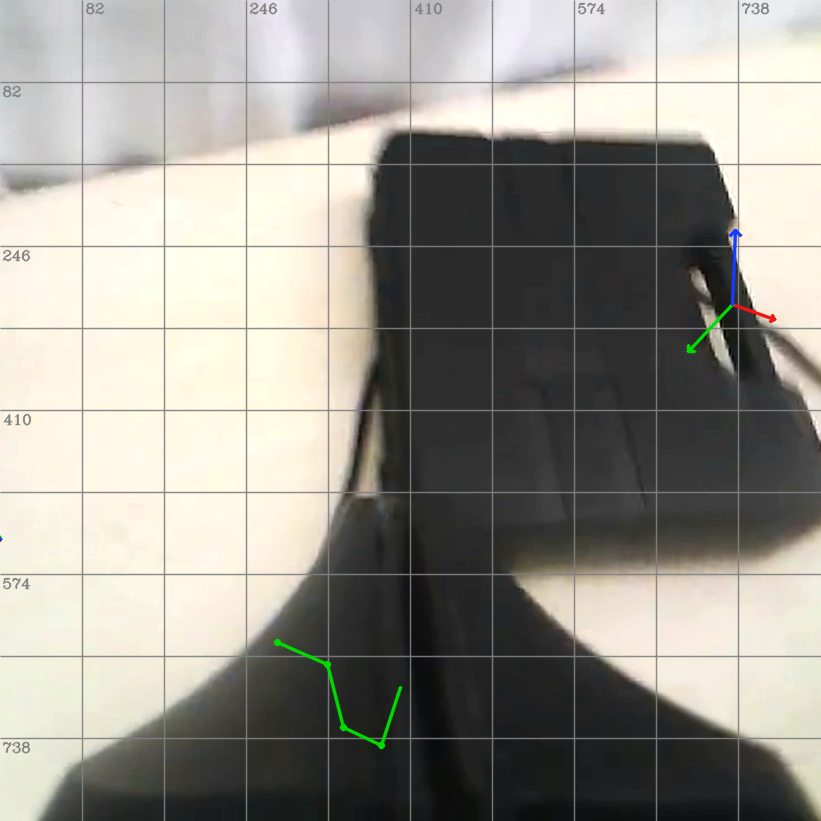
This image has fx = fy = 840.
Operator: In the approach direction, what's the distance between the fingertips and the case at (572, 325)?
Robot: 311 mm.
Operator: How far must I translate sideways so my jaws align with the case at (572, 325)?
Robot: Right 88 mm.
